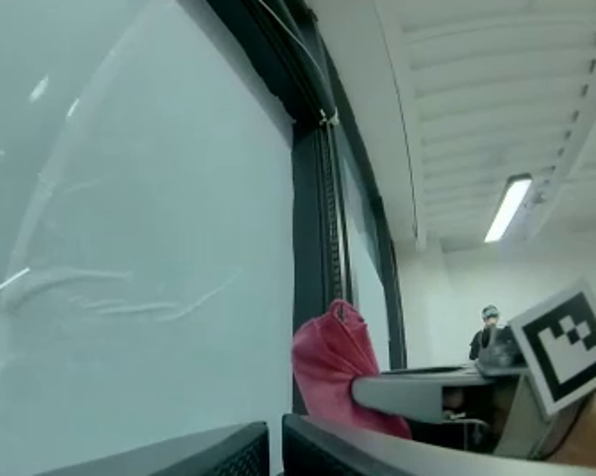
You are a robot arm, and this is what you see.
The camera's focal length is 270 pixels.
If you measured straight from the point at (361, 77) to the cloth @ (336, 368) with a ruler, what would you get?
164 centimetres
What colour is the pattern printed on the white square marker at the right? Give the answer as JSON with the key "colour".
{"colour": "black"}
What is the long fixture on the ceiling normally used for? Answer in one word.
Lighting
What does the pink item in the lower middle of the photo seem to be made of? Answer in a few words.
Soft fabric
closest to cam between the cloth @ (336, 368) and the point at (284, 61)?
The cloth @ (336, 368)
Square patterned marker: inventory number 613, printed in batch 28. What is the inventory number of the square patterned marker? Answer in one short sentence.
The marker's inventory number is 613.
